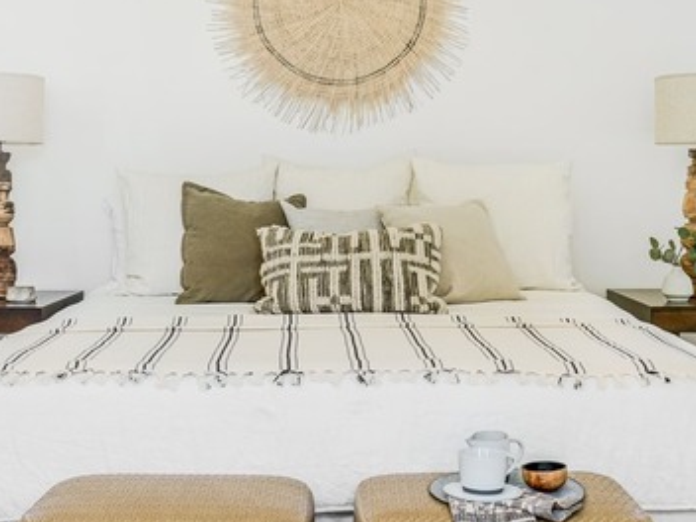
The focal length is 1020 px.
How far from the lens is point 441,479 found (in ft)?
6.49

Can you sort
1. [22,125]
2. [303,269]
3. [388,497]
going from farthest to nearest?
[22,125], [303,269], [388,497]

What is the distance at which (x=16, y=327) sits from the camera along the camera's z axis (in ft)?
11.5

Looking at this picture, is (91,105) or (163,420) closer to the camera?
(163,420)

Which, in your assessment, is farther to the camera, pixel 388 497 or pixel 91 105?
pixel 91 105

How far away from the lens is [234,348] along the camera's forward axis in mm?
2386

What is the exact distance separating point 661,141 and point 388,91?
1097mm

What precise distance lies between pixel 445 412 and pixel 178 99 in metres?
2.43

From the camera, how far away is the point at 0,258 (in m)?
3.76

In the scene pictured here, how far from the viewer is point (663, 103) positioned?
12.3 ft

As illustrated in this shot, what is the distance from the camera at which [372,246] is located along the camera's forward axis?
314cm

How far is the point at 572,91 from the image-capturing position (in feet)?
13.7

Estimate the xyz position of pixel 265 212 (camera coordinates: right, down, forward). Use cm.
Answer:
(-28, -17, 347)

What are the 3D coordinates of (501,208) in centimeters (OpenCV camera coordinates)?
(56, -19, 373)

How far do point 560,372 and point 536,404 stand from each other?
0.30ft

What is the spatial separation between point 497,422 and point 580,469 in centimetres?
19

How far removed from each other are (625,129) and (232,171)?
63.7 inches

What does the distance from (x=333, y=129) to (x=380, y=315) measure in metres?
1.40

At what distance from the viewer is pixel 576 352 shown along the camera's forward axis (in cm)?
235

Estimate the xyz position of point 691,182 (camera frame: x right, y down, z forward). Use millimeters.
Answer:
(1285, -295, 3833)

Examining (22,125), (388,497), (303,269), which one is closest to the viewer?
(388,497)

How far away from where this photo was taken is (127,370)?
2.17 m

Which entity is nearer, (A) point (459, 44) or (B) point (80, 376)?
(B) point (80, 376)
